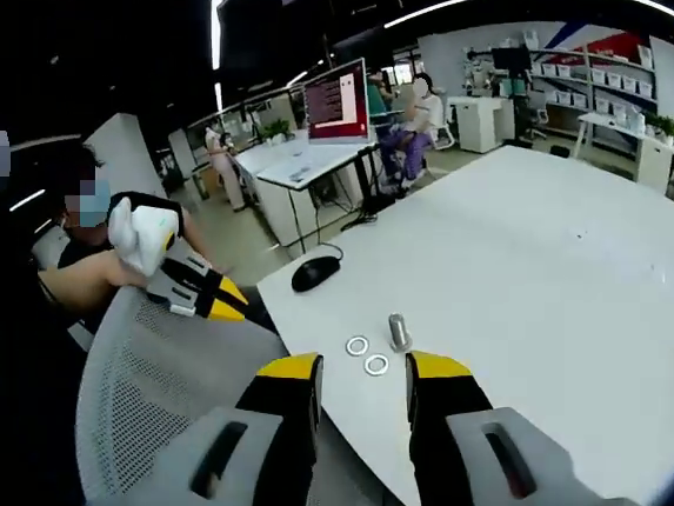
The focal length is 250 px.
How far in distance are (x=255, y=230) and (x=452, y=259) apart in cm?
249.9

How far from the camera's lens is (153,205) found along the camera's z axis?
214mm

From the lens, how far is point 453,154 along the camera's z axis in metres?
2.78

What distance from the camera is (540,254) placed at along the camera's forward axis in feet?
1.18

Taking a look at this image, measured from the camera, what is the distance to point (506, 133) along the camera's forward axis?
8.302 ft

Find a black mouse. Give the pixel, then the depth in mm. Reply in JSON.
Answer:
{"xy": [314, 273], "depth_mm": 501}

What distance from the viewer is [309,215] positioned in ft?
6.69

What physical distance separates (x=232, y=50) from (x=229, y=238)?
11.117 ft

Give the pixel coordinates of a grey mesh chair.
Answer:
(151,399)

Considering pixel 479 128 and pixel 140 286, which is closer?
pixel 140 286

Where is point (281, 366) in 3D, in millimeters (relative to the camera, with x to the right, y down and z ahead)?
(-23, 46, 92)

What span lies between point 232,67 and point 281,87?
107.7 centimetres

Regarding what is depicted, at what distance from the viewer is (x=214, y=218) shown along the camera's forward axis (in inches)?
140.18

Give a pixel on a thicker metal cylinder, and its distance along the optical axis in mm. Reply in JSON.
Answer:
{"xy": [399, 332], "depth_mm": 304}

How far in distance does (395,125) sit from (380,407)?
225.4 centimetres

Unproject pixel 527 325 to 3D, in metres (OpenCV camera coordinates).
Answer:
(0.275, 0.109, 0.274)

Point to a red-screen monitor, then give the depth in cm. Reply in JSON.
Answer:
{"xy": [339, 99], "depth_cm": 62.5}

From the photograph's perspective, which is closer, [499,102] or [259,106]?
[499,102]

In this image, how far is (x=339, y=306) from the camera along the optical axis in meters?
0.43

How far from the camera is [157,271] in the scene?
24.0cm

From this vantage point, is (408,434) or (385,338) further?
(385,338)
